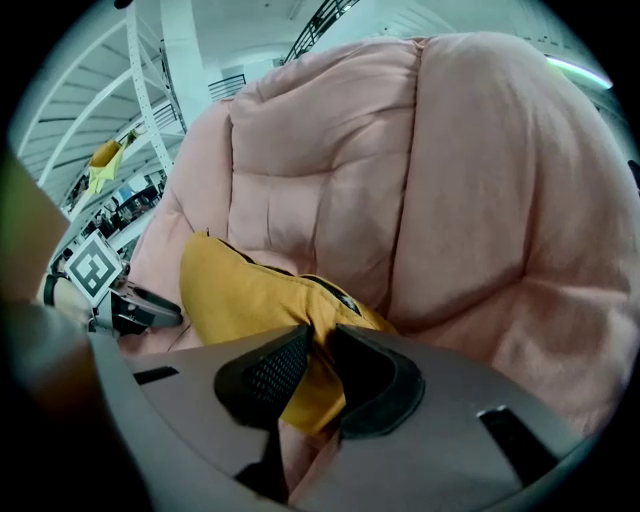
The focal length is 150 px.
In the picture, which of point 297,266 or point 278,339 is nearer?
point 278,339

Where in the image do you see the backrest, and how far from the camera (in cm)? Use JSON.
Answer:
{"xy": [331, 170], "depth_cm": 19.2}

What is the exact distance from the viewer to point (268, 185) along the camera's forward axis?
0.250 m

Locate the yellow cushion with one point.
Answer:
[250, 295]

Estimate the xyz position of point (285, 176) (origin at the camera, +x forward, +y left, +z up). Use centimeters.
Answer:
(23.8, 5.9, 13.1)

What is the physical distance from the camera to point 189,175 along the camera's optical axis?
9.65 inches

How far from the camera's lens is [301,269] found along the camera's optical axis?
250mm

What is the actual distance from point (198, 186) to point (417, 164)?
38.9 centimetres

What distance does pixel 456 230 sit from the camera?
78 mm

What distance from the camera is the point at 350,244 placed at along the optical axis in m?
0.173

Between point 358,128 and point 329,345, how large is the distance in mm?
222

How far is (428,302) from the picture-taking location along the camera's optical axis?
9.6cm

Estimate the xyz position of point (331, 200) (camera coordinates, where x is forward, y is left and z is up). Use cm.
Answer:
(18.6, -1.4, 6.8)

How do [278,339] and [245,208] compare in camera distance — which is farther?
[245,208]

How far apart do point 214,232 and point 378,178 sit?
0.335 meters

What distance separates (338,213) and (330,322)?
126 millimetres

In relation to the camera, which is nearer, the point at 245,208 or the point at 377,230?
the point at 377,230

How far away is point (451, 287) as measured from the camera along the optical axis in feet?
0.260

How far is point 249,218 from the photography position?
26.8cm
